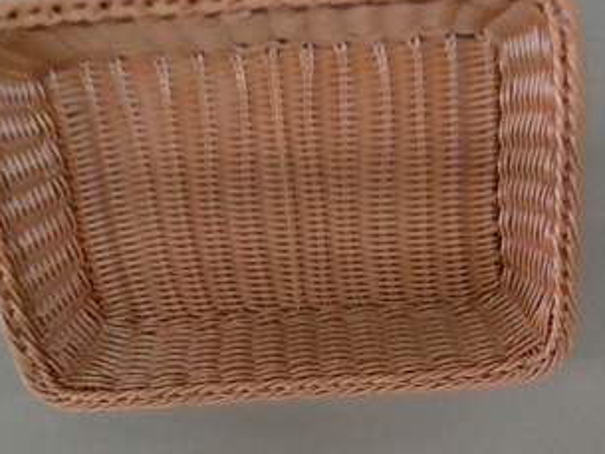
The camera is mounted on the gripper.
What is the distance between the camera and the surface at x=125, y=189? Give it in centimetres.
50.2 cm
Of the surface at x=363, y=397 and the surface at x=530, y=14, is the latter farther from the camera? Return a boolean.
false
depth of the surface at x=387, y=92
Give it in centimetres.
47.2 cm
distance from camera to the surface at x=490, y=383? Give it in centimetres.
46.7 cm
